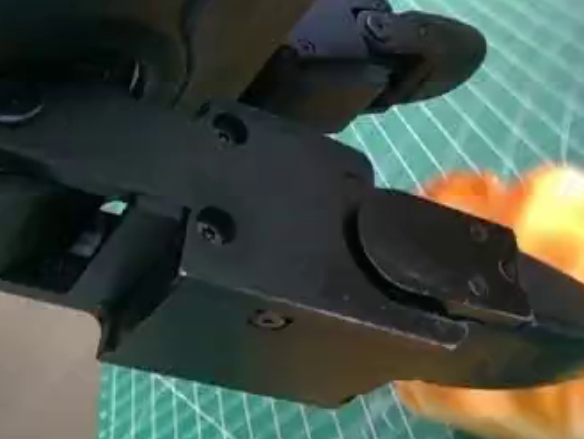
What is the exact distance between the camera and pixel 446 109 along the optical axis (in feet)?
0.86

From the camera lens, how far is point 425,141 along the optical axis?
258 mm

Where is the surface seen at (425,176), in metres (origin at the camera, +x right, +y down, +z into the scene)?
(0.048, -0.015, 0.245)

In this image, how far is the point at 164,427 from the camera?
0.832 ft

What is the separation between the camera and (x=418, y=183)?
0.805 ft

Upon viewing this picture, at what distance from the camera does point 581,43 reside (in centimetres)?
23.5

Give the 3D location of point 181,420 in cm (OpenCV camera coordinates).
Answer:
(-3.6, 6.7, 25.0)

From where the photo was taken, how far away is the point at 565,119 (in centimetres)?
21.7

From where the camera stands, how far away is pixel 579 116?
214mm

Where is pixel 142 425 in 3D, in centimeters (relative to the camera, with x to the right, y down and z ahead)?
(-5.1, 7.1, 26.2)

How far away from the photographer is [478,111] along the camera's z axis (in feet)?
0.82

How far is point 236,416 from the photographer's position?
9.17 inches
